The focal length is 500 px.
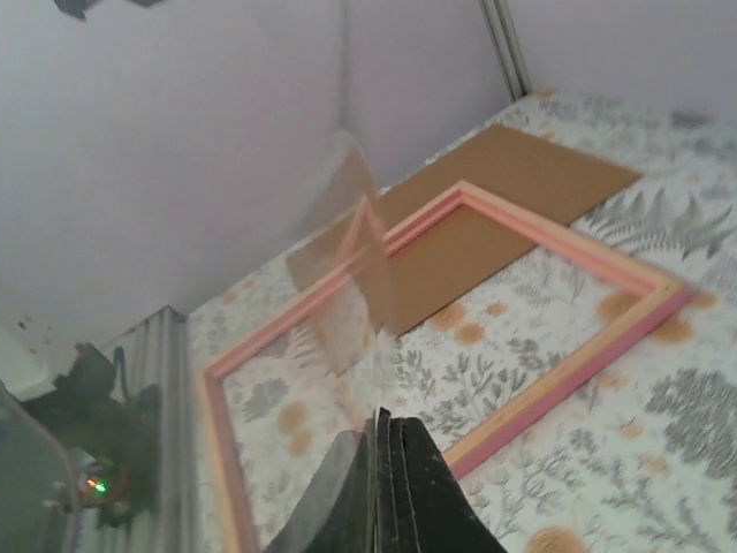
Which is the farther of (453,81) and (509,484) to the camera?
(453,81)

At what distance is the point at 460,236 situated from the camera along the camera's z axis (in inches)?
24.51

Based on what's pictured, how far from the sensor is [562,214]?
0.567 m

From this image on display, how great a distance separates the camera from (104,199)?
749mm

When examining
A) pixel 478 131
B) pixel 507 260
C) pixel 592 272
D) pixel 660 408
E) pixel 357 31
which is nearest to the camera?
pixel 660 408

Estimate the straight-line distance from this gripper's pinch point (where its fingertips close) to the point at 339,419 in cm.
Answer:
42.3

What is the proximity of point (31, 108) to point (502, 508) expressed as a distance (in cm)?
75.3

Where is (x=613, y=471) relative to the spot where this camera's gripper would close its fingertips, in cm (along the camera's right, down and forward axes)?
(16.9, 10.1, 24.6)

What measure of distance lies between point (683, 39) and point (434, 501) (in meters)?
0.665

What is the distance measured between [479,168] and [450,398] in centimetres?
39.8

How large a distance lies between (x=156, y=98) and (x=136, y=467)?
50.1cm

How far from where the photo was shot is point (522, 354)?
1.478 feet

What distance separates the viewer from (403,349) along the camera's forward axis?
0.526 metres

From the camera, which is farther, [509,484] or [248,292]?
[248,292]

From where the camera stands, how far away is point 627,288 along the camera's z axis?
449 millimetres

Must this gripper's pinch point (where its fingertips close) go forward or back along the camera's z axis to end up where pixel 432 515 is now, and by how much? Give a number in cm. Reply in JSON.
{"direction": "back", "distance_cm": 3.7}

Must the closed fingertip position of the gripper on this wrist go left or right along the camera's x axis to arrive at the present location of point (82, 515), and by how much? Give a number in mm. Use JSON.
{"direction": "left", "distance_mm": 325}

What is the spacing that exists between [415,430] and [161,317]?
85.0 centimetres

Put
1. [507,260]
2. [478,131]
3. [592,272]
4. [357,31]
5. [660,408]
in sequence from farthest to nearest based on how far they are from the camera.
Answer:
1. [478,131]
2. [357,31]
3. [507,260]
4. [592,272]
5. [660,408]

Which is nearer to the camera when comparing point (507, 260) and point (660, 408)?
point (660, 408)

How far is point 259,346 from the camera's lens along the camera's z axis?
2.169 ft

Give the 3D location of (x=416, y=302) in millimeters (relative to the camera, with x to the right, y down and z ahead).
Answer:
(55, 30, 569)

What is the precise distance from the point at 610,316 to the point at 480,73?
22.15 inches

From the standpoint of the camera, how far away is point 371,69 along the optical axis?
78.7cm

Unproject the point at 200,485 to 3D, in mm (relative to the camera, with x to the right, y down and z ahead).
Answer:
(-176, 219, 513)

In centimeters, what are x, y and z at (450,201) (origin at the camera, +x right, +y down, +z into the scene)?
(11.1, -10.1, 66.9)

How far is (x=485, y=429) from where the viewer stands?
0.386 m
